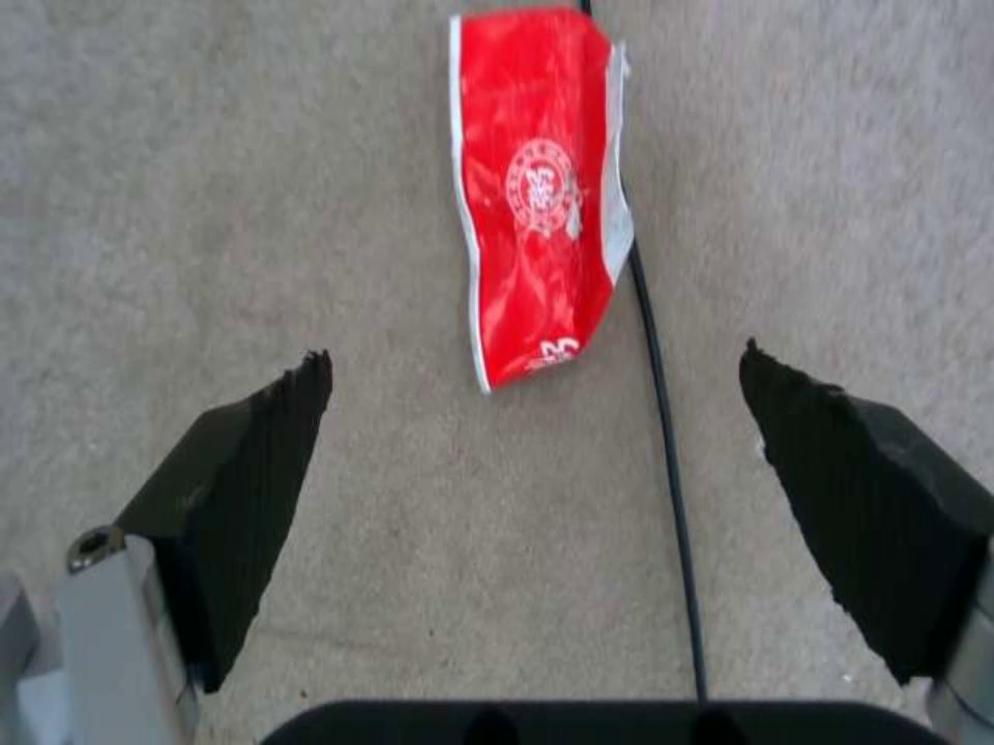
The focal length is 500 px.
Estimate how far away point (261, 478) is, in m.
0.093
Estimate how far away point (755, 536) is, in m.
0.300
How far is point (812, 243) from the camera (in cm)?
32.0
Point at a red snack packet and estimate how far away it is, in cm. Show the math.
Position in the image: (536, 76)
Edges: (458, 203), (622, 194)
Apparent size = √((622 − 458)² + (203 − 194)²) = 164 px
Actual size ≈ 9.3 cm
Depth = focal length × actual size / apparent size = 500 × 9.3 / 164 = 28.4 cm
